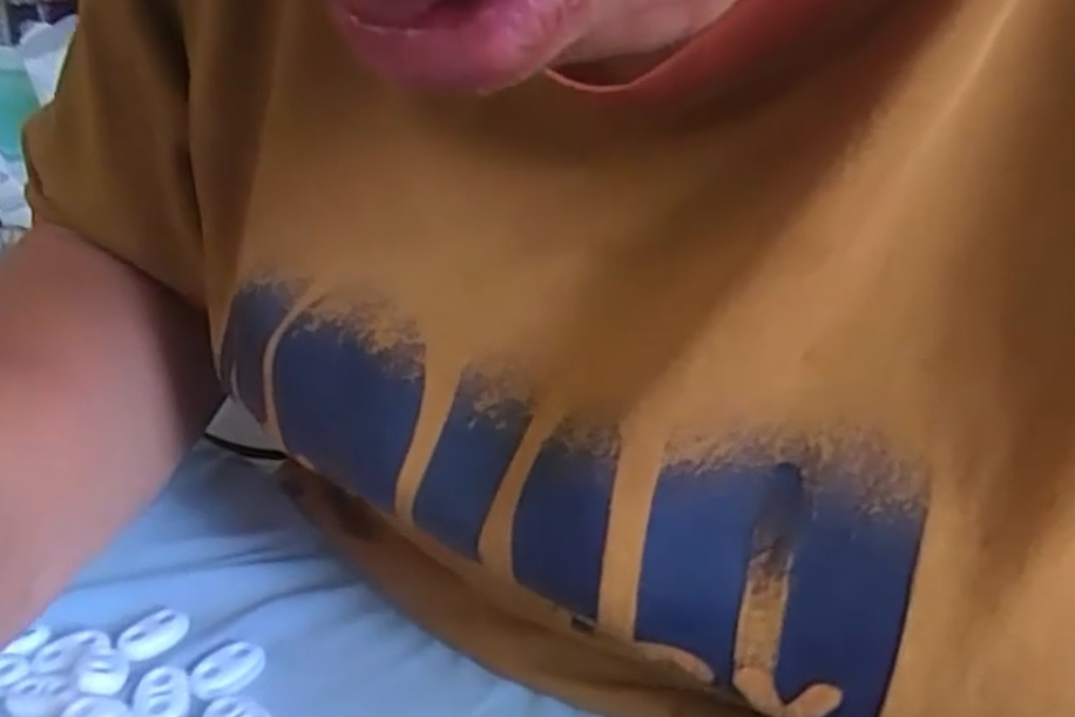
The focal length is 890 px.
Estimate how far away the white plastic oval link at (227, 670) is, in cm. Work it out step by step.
Edge pixels: (190, 688), (264, 651)
Actual span ≈ 2.4 cm
Span in the image = √((264 − 190)² + (688 − 651)²) = 83 px
Distance from the camera = focal length × actual span ÷ span in the image = 890 × 2.4 ÷ 83 = 25.7 cm
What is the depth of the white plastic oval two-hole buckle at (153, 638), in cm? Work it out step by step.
Edge pixels: (122, 653), (188, 615)
Actual span ≈ 2.4 cm
Span in the image = √((188 − 122)² + (653 − 615)²) = 76 px
Distance from the camera = focal length × actual span ÷ span in the image = 890 × 2.4 ÷ 76 = 28.1 cm
